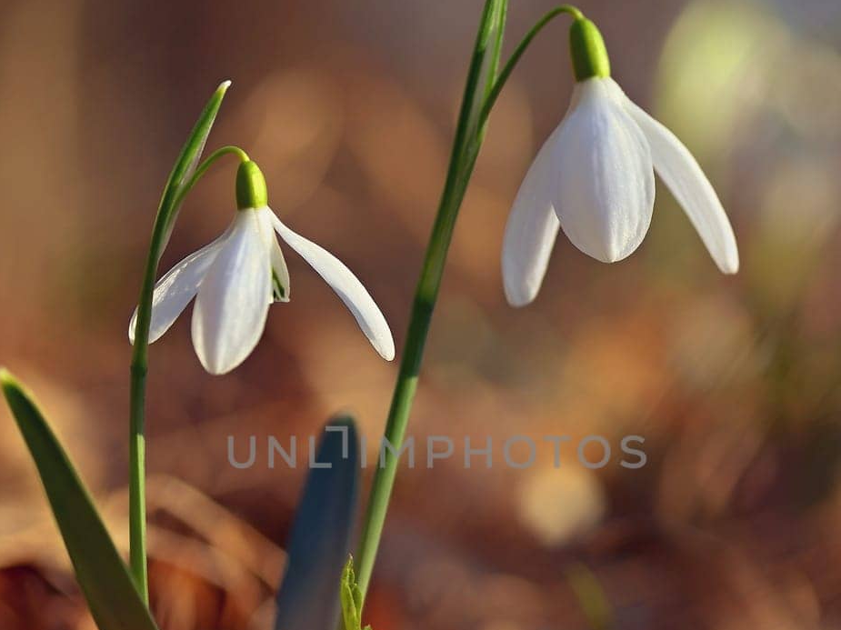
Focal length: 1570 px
Q1. Need depth of the green leaf at (114, 597) from the camera. Use cm. Roughly is fine. Format: JSON
A1. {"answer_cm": 17}

Q2. width of the white petal at (603, 175)? Use cm. Roughly is fine. Format: JSON
A2. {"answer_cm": 1}

Q3. What's the depth of the green flower stem at (424, 304) in this frame? Use cm. Roughly is fine. Format: JSON
A3. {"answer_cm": 18}

Q4. What's the span of the white petal at (603, 175) along its longest direction? Use cm. Roughly is fine. Format: JSON
A4. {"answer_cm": 2}

